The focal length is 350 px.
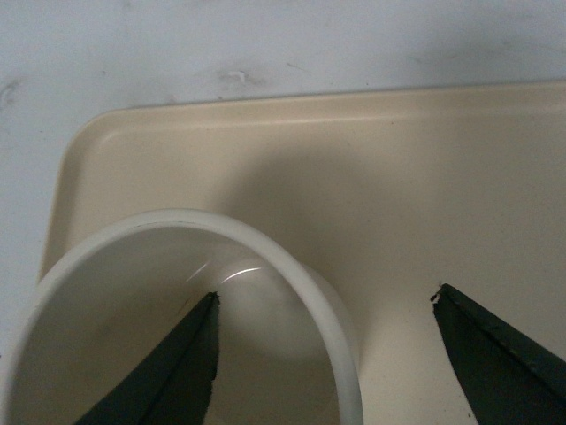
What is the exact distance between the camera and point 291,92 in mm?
194

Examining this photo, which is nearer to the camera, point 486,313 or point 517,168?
point 486,313

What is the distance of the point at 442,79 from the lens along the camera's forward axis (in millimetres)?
177

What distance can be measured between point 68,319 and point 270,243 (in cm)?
6.7

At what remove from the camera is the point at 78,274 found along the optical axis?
0.100 metres

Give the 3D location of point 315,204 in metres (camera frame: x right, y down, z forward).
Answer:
(0.016, -0.006, 0.175)

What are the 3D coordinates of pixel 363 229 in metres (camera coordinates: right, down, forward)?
(0.038, 0.006, 0.167)

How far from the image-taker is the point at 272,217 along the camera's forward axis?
179mm

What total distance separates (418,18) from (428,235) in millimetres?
118

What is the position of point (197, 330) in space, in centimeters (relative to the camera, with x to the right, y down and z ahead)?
(-2.1, 2.7, 8.5)

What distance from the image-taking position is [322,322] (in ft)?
0.267

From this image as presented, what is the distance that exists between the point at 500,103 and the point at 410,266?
0.088 m

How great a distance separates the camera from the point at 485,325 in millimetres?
81

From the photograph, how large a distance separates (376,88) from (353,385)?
5.98 inches

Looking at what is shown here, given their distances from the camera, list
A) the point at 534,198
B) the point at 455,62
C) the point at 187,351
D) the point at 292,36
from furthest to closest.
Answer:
the point at 292,36 → the point at 455,62 → the point at 534,198 → the point at 187,351

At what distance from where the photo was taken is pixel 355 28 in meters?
0.195

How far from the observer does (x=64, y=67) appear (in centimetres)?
23.8

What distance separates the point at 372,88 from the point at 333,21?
49mm

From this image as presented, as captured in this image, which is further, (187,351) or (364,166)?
(364,166)

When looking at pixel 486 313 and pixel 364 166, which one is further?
pixel 364 166

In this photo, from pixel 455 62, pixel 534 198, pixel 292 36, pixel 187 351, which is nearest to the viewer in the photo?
pixel 187 351

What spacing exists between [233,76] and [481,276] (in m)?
0.167

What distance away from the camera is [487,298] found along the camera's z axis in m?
0.150
